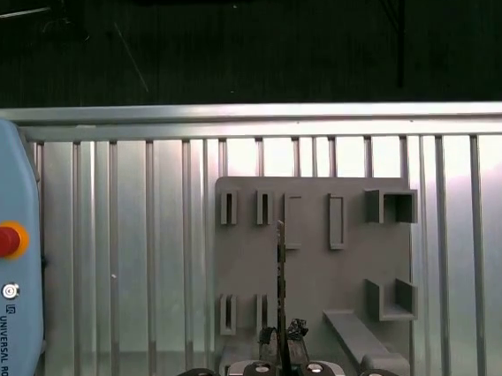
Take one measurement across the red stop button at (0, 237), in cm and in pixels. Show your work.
True size ≈ 2.9 cm
Opposite edges: (0, 226), (0, 257)
Size in the image = 257 − 226 = 31 px
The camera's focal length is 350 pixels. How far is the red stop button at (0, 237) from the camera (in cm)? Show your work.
Distance = focal length × true size / size in the image = 350 × 2.9 / 31 = 32.7 cm
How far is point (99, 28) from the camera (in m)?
1.177
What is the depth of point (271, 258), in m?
0.369
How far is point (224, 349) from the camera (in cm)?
35.8
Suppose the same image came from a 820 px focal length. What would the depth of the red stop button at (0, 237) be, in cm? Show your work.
Distance = focal length × true size / size in the image = 820 × 2.9 / 31 = 76.7 cm
